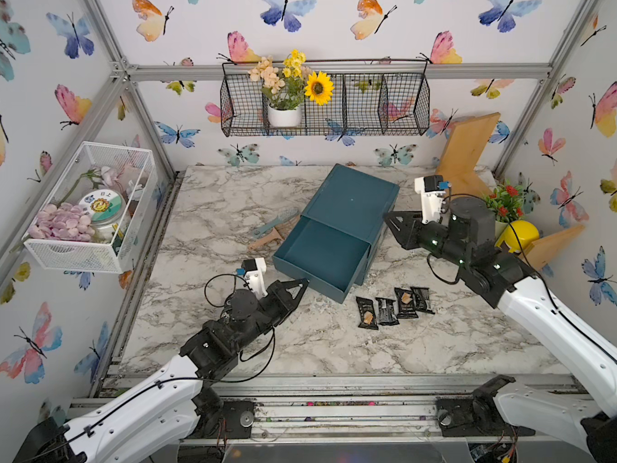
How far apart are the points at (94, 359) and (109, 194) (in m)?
0.467
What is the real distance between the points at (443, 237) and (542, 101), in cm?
67.4
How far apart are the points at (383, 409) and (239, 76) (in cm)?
90.3
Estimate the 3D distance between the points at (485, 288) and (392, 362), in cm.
39.8
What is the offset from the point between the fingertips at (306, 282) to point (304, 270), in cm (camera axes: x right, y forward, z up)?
-0.5, -2.7, 3.1
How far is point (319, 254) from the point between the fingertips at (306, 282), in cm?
7.5
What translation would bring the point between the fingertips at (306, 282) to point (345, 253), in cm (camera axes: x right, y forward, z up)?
8.9, 3.3, 5.9
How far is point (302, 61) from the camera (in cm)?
78.3
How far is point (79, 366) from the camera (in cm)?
80.7
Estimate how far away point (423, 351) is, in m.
0.849
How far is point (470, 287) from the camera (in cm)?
56.1
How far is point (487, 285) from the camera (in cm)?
53.6
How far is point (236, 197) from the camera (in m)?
1.164
